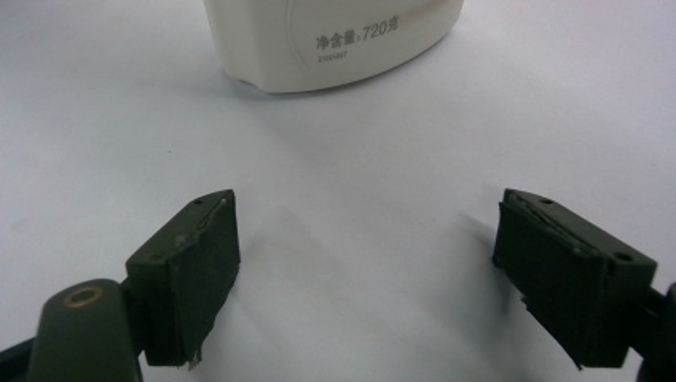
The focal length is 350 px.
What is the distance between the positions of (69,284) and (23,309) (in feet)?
0.040

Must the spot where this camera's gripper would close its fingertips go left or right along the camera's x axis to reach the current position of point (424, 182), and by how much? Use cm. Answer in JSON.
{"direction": "right", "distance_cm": 2.0}

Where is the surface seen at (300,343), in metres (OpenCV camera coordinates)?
(-0.010, 0.041, 0.094)

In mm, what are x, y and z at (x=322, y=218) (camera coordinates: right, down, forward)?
(-5, 9, 110)

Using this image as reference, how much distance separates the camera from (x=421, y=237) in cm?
10.7

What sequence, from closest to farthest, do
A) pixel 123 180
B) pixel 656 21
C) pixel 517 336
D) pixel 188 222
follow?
pixel 188 222 < pixel 517 336 < pixel 123 180 < pixel 656 21

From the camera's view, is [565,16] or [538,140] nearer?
[538,140]

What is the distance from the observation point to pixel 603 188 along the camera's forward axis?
11.5 cm

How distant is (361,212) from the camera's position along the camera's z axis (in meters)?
0.111

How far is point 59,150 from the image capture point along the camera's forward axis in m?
0.123

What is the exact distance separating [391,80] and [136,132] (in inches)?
3.87

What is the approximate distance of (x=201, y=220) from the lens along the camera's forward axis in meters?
0.074

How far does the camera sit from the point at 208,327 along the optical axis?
7.1 cm

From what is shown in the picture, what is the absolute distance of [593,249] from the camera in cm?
6.1

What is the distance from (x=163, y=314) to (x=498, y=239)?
78 millimetres

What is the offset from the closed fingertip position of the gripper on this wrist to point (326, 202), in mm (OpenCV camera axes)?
(-13, -3, 1)

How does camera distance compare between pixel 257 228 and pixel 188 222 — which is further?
pixel 257 228

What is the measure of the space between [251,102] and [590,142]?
125 mm

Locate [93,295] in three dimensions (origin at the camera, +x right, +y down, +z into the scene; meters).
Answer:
(-0.039, 0.017, 0.055)

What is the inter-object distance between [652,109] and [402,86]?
95 mm

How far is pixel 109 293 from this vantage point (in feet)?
0.183

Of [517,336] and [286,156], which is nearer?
[517,336]

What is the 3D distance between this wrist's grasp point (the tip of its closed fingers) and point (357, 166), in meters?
0.016

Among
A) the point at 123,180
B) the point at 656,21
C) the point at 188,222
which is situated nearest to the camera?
the point at 188,222

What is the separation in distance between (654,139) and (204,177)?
16.0 centimetres

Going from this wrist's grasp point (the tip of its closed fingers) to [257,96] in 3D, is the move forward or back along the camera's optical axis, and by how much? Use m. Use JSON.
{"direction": "forward", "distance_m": 0.021}

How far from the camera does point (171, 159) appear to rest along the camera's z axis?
121 millimetres
